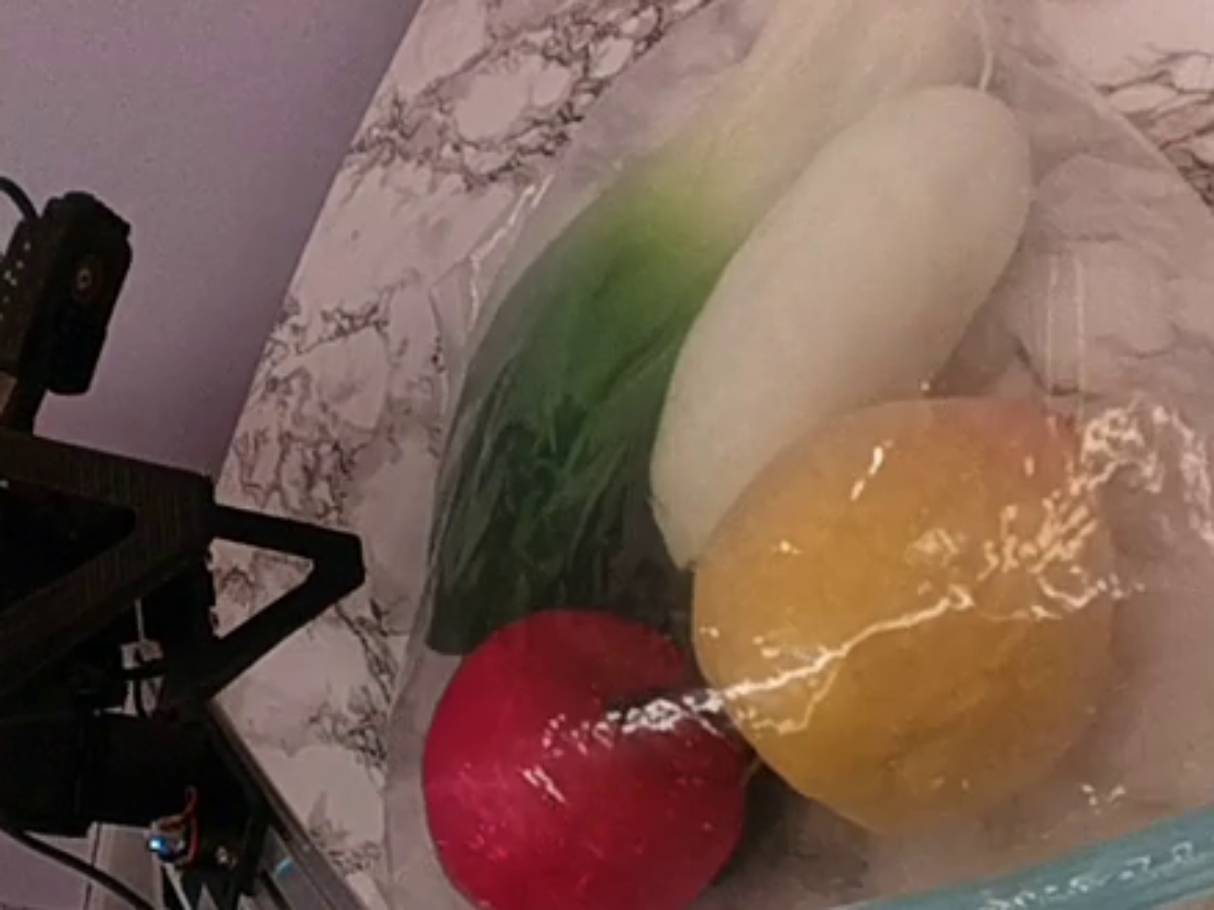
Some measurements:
Q1. If a banner gradually covered the image from the bottom up, which of the yellow-orange fruit located at (908,609) or the red fruit located at (576,775) would be hidden first? Format: JSON
A1. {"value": "the red fruit"}

Q2. Seen from the camera, is the motion right or left when the hand shifts sideways from where the yellow-orange fruit located at (908,609) is to where the red fruit located at (576,775) is? Format: JSON
A2. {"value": "left"}

Q3. Someone behind the camera has a finger on the yellow-orange fruit located at (908,609). Should I tell them to slide it right or left to reach the red fruit located at (576,775)? Format: JSON
A3. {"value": "left"}

